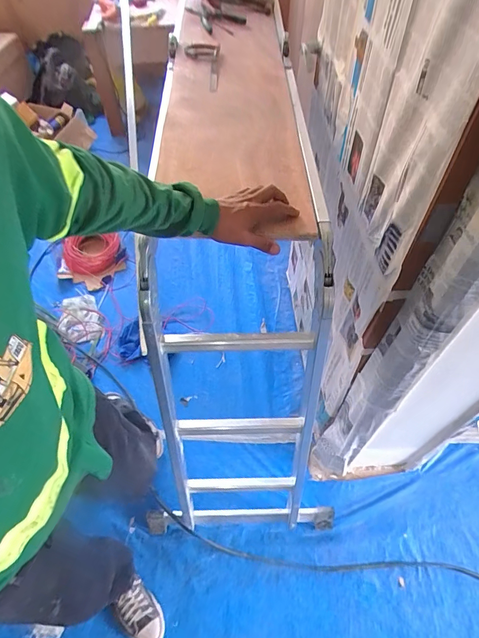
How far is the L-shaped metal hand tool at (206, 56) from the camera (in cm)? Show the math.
Opposite edges: (210, 43), (210, 91)
Physical size across the line of sight ~ 13.6 cm
Size in pixels = 91 - 43 = 48 px
Focal length ~ 400 px
Depth = focal length * physical size / size in pixels = 400 * 13.6 / 48 = 113.3 cm
